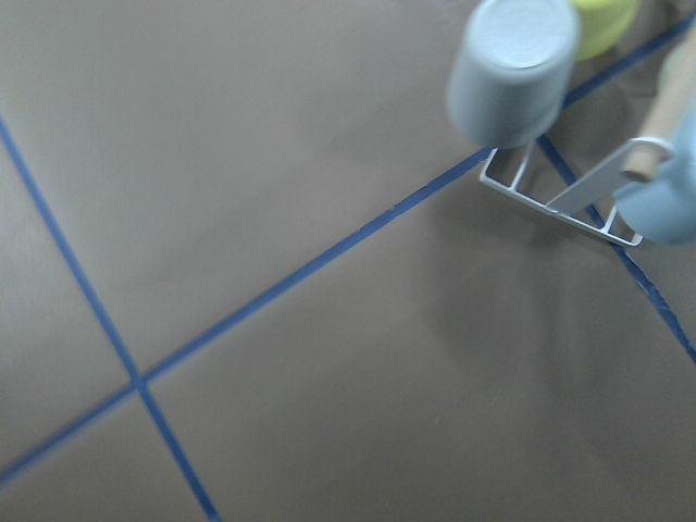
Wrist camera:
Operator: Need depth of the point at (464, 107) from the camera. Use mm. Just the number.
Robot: 318
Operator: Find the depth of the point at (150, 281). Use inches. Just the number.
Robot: 17.8
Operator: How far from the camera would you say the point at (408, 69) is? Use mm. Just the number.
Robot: 437
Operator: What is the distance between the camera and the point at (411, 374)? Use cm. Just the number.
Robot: 41.9
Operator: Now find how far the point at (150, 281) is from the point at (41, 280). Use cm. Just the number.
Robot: 10.7
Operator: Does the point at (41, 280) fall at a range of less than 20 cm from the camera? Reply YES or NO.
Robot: NO
